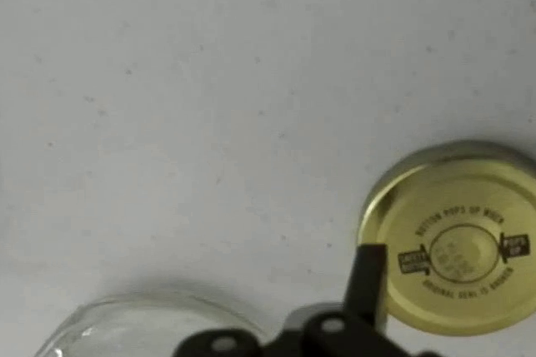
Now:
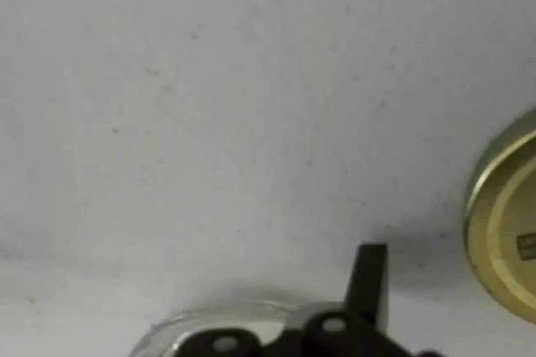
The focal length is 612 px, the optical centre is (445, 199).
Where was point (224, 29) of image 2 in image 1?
[154, 68]
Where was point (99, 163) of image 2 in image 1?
[31, 172]
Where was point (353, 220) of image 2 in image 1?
[253, 231]
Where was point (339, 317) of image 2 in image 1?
on the gripper
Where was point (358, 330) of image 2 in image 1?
on the gripper
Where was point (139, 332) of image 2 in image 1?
[50, 329]
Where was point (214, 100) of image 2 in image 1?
[141, 124]
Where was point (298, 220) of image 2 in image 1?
[205, 229]
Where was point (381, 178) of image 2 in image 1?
[279, 195]
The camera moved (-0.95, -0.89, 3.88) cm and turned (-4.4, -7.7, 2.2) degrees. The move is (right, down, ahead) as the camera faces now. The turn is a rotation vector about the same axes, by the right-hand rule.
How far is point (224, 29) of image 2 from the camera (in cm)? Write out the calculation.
Match in image 1: (154, 68)
Lens distortion: small
Without the rotation = (154, 68) rotated by (4.4, 7.7, -2.2) degrees = (240, 36)
Disparity in x = 240 - 224 = 16 px
Pixels from centre = 240 - 445 = -205 px
Depth = (focal length · move right - pixels from centre · move ahead) / disparity = (612 · (-0.95) - (-205) · 3.88) / 16 = (-581.4 - (-795.4)) / 16 = 214 / 16 = 13.4 cm
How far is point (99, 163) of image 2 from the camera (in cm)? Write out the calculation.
Match in image 1: (31, 172)
Lens distortion: small
Without the rotation = (31, 172) rotated by (4.4, 7.7, -2.2) degrees = (138, 142)
Disparity in x = 138 - 99 = 39 px
Pixels from centre = 138 - 445 = -307 px
Depth = (focal length · move right - pixels from centre · move ahead) / disparity = (612 · (-0.95) - (-307) · 3.88) / 39 = (-581.4 - (-1191.16)) / 39 = 609.76 / 39 = 15.6 cm
